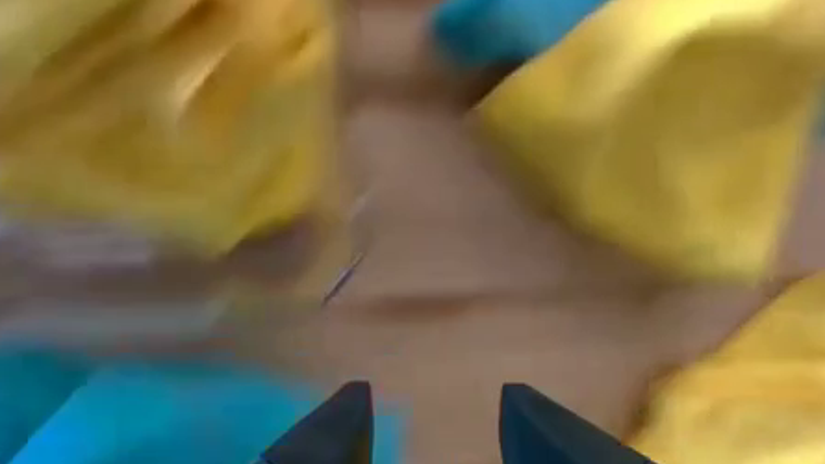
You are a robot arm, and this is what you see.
How far in front of the tool tip does the yellow microfiber towel seen at (768,427) sit along the gripper's pointing direction, ignoring sideways offset?
Answer: Roughly 19.0 centimetres
Compute the displacement from the fingertips to the teal microfiber towel seen at (505,17) in the end-effector frame.
Answer: 3.9 centimetres to the right, 8.6 centimetres up and 18.8 centimetres forward
Exercise: find the lateral displacement from the fingertips to the yellow microfiber towel seen at (768,427).
Answer: 19.8 centimetres to the right
In the camera's picture, would you move the gripper up or down to point at the yellow microfiber towel seen at (768,427)?
Answer: Down
